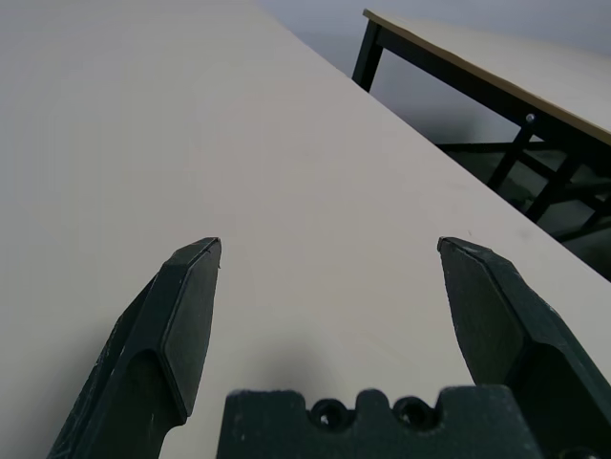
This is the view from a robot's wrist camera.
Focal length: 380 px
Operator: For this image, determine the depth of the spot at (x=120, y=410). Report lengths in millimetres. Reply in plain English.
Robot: The distance from the camera to the spot at (x=120, y=410) comes out to 68 mm.
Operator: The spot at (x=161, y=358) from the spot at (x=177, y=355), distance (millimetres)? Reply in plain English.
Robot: The spot at (x=161, y=358) and the spot at (x=177, y=355) sit about 8 mm from each other.
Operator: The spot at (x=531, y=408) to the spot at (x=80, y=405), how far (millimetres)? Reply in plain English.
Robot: The real-world distance between the spot at (x=531, y=408) and the spot at (x=80, y=405) is approximately 90 mm.
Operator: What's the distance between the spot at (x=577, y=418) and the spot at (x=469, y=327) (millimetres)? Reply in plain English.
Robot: The direct distance between the spot at (x=577, y=418) and the spot at (x=469, y=327) works out to 34 mm.
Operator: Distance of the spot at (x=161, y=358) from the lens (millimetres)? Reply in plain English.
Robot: The distance between the lens and the spot at (x=161, y=358) is 77 mm.
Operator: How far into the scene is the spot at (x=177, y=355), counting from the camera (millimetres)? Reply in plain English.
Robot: Measured from the camera, the spot at (x=177, y=355) is 85 mm away.
